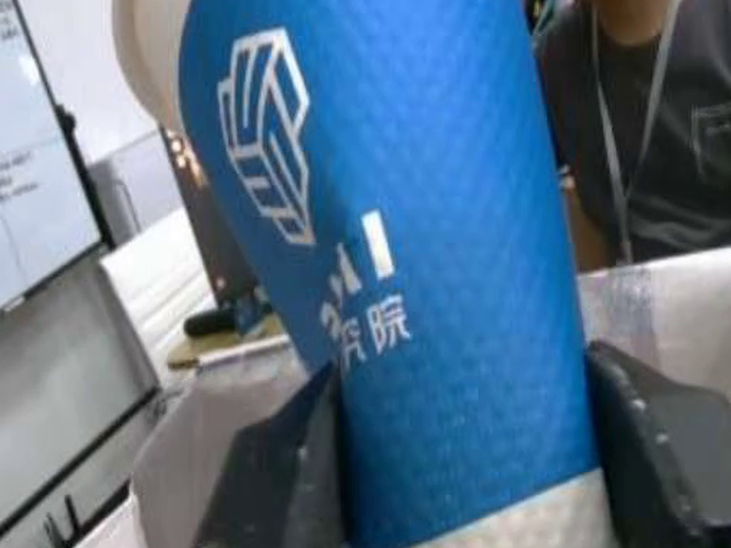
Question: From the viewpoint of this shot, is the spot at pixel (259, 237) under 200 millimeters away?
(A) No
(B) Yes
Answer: B

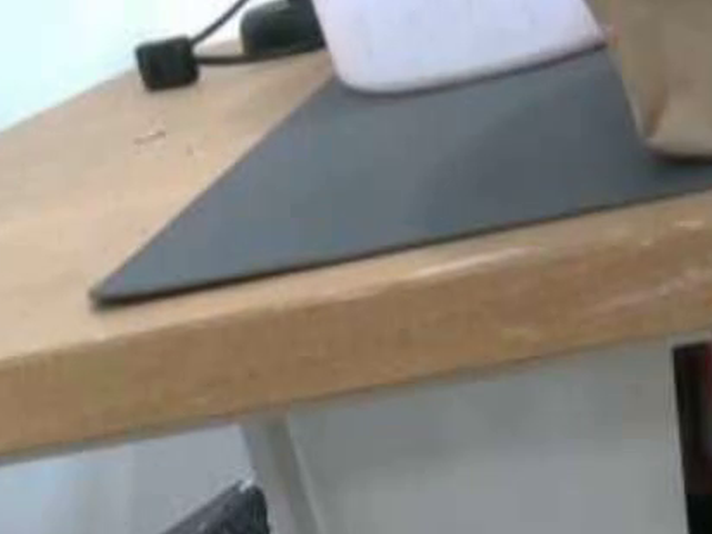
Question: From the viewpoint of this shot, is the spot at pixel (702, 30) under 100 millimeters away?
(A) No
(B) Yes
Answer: A

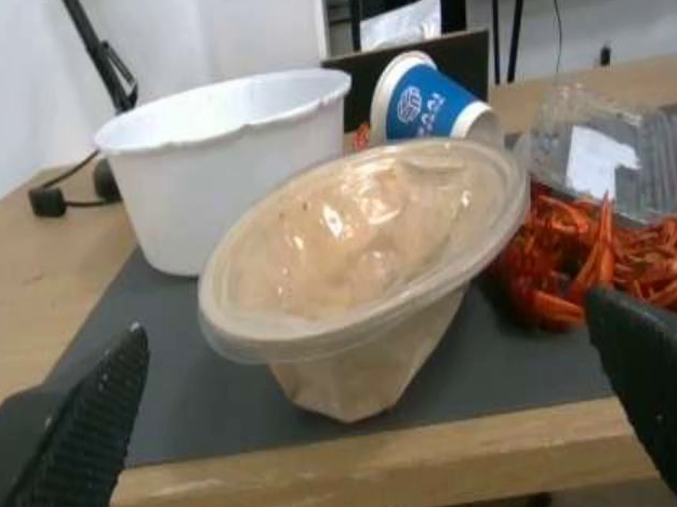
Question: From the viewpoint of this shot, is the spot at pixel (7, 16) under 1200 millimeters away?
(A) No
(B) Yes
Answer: B

